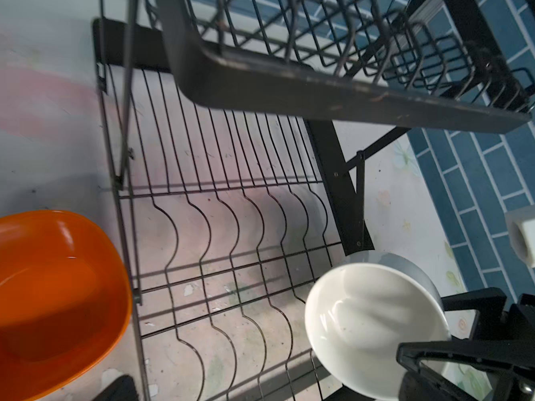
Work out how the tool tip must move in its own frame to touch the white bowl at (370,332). 9.5 centimeters right, then 10.7 centimeters down, then 11.6 centimeters forward
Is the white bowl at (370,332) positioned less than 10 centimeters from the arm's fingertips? nope
